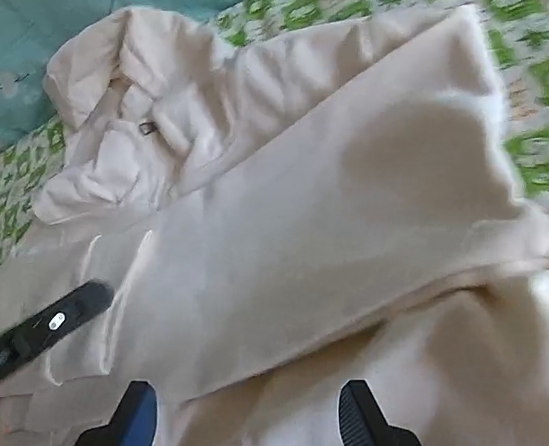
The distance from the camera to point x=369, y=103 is 259 millimetres.
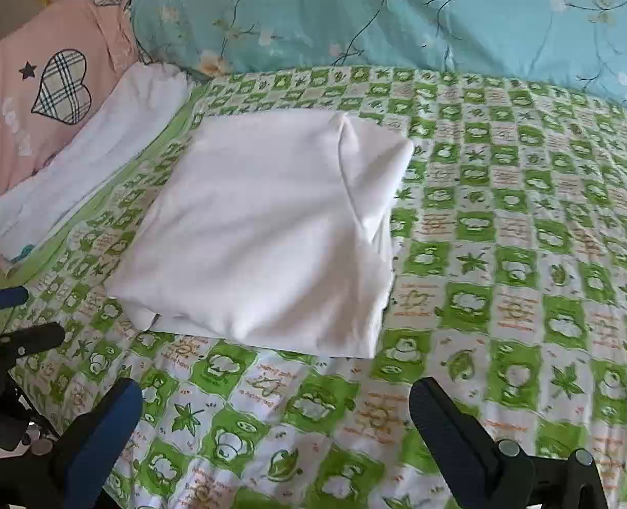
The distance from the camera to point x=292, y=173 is 300 millimetres.
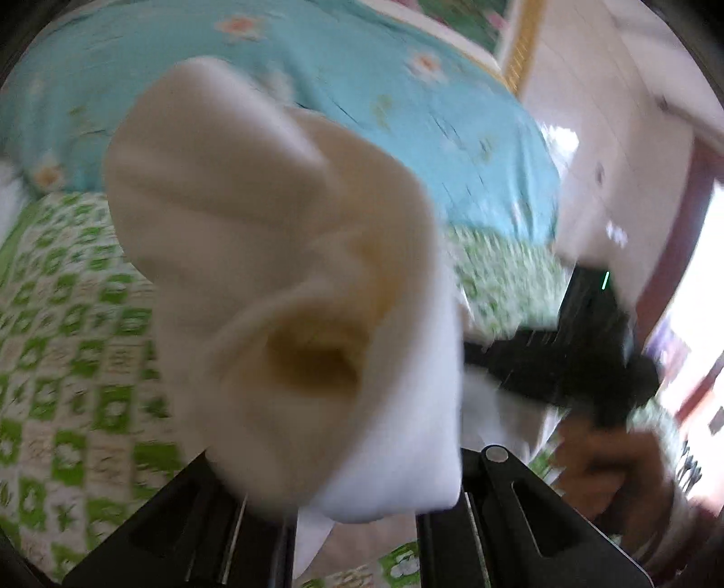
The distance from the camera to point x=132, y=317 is 195 millimetres.
